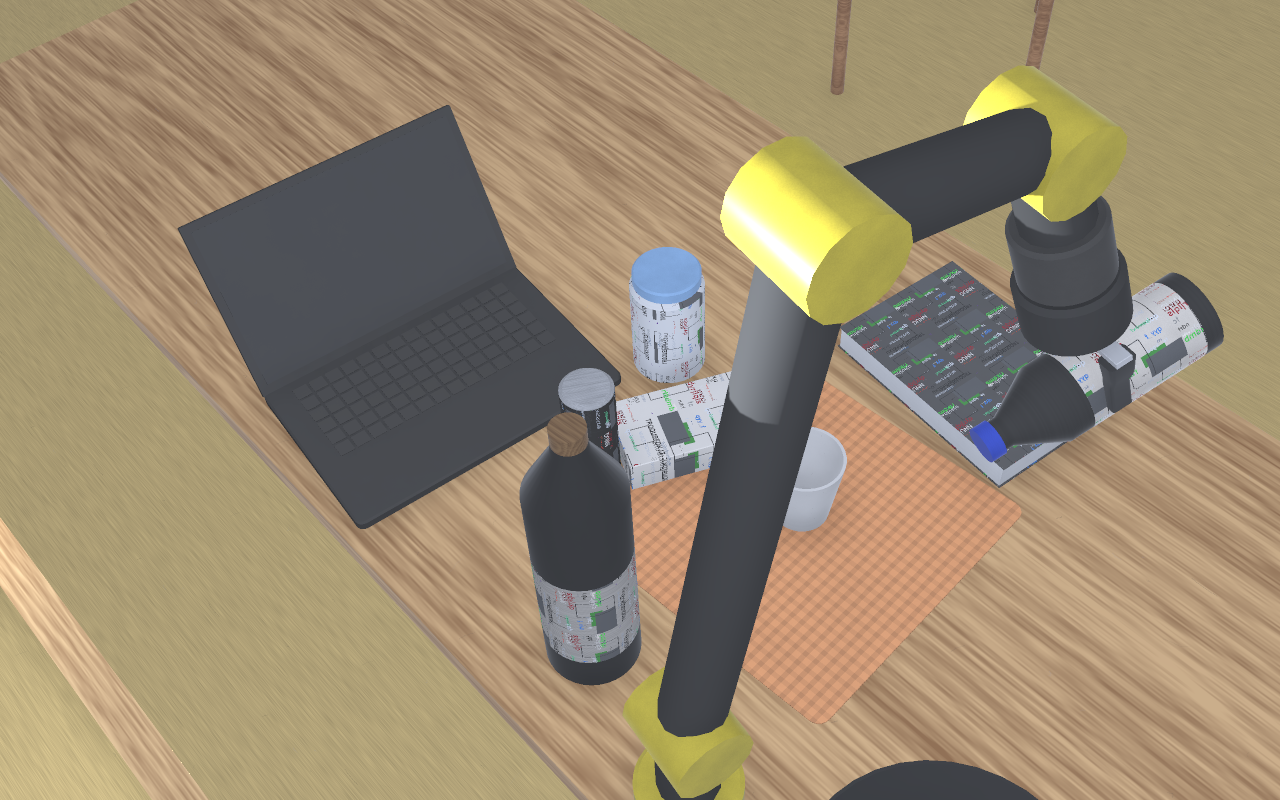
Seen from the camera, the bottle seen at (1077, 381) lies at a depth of 1.0 m.
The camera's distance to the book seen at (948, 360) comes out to 1.4 m.
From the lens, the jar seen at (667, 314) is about 1.4 m away.
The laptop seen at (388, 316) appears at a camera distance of 1.5 m.
